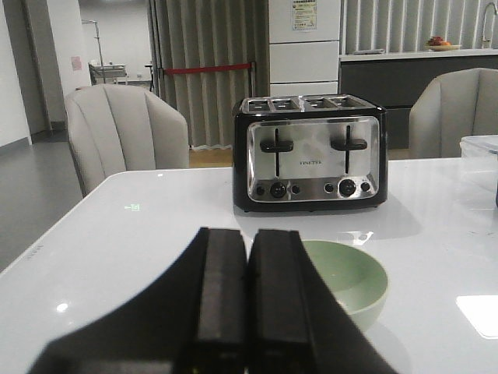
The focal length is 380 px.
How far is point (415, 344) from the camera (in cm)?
36.4
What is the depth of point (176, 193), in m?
0.779
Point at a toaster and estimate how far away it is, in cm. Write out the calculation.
Pixel: (310, 154)
Edge pixels: (233, 155), (386, 150)
Apparent size = √((386 - 233)² + (155 - 150)²) = 153 px
Real size ≈ 24.9 cm
Distance = focal length × real size / apparent size = 380 × 24.9 / 153 = 61.8 cm
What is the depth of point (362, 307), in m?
0.391
